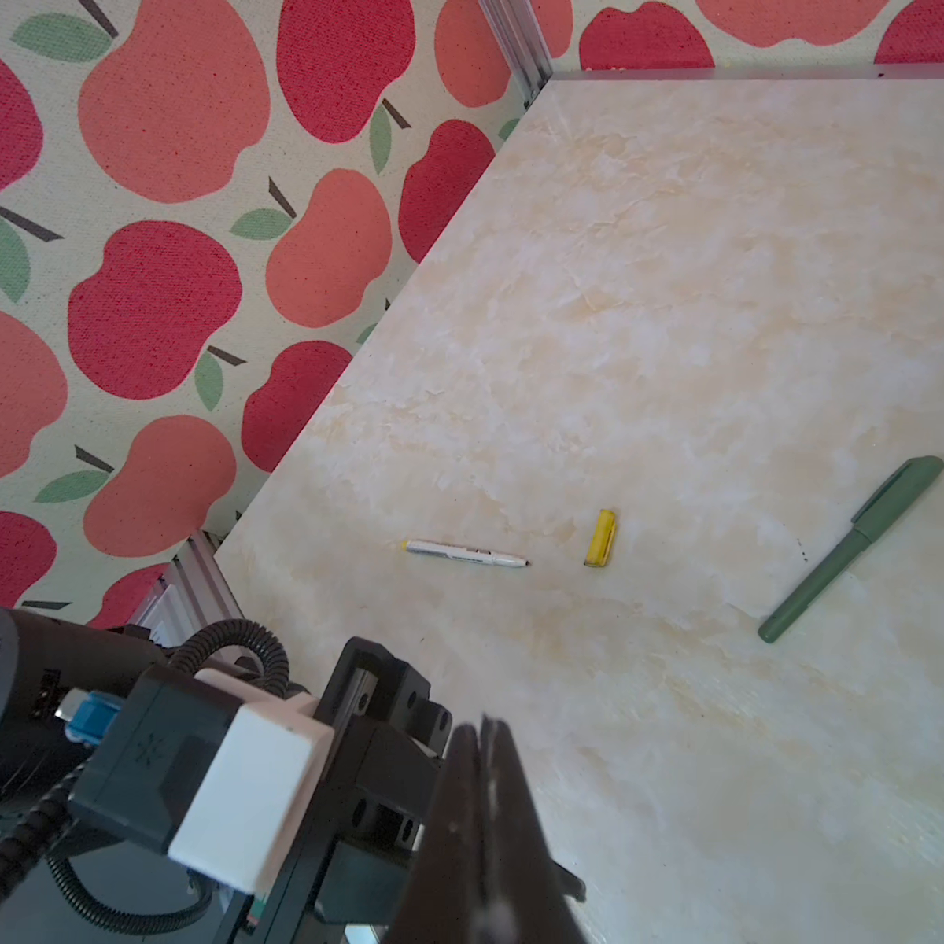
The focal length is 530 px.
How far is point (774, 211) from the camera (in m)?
0.436
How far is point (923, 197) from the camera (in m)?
0.378
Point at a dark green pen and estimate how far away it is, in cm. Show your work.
Location: (919, 473)
Opposite edges: (759, 636), (933, 456)
Span in pixels = sqrt((933 - 759)**2 + (636 - 456)**2) = 250 px
Actual span ~ 14.0 cm
Distance = focal length * actual span / span in pixels = 530 * 14.0 / 250 = 29.7 cm
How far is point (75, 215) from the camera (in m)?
0.484
